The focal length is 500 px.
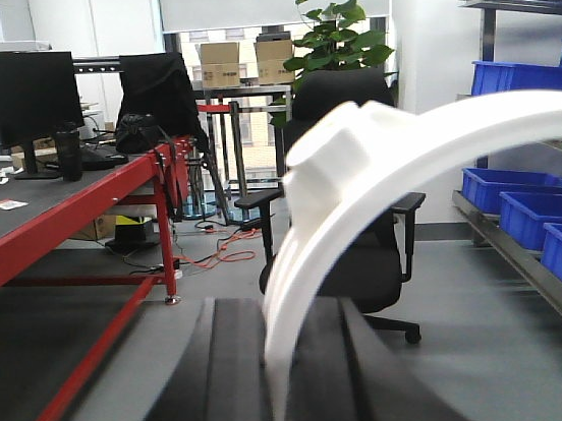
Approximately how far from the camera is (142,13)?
361.2cm

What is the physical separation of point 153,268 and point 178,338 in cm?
74.4

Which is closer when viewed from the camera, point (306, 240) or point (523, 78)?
point (306, 240)

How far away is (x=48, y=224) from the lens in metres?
1.436

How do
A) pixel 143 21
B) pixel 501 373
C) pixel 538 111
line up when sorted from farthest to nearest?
pixel 143 21, pixel 501 373, pixel 538 111

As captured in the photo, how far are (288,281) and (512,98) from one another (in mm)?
48

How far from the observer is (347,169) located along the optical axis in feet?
0.288

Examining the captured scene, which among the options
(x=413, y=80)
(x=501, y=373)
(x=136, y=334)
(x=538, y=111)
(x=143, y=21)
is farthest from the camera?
(x=143, y=21)

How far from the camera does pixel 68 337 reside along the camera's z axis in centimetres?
227.3

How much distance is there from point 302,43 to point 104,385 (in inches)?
95.57

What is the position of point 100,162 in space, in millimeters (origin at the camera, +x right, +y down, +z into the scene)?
(-722, -194, 2010)

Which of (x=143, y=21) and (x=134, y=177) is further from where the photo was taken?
(x=143, y=21)

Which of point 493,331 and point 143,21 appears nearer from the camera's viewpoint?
point 493,331

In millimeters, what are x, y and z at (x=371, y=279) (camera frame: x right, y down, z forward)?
(314, 239, 1766)

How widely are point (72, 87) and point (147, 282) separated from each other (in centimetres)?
97.0

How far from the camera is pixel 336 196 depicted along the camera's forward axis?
8.9 centimetres

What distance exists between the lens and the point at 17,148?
7.550 ft

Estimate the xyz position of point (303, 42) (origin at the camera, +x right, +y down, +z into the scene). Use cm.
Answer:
(15.4, -112.9, 335.1)

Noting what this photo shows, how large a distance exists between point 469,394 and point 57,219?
4.769 ft

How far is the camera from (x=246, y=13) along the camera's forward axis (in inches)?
144.41

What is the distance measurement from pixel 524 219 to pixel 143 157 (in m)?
1.615

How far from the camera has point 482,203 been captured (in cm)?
242.1

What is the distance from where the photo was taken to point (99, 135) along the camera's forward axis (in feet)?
8.670
